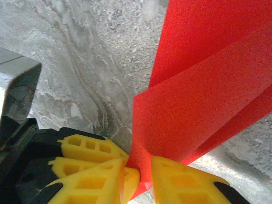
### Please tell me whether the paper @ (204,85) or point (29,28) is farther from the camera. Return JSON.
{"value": "point (29,28)"}

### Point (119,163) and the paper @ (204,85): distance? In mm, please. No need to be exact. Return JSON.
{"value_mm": 58}

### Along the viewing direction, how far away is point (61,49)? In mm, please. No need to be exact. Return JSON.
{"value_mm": 172}

